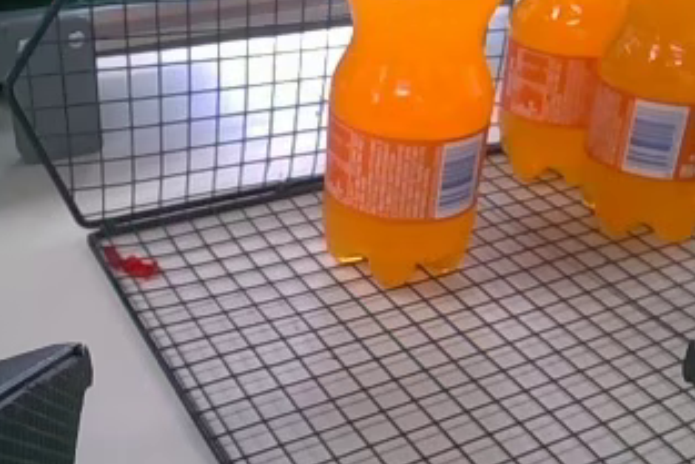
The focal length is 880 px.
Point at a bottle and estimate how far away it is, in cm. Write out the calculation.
Position in the image: (414, 89)
Opposite edges: (347, 48), (486, 65)
Apparent size = √((486 - 347)² + (65 - 48)²) = 140 px
True size ≈ 5.2 cm
Distance = focal length × true size / apparent size = 880 × 5.2 / 140 = 32.7 cm
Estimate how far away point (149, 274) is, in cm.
38.4
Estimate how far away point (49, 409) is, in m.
0.090
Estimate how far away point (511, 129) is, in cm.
44.5
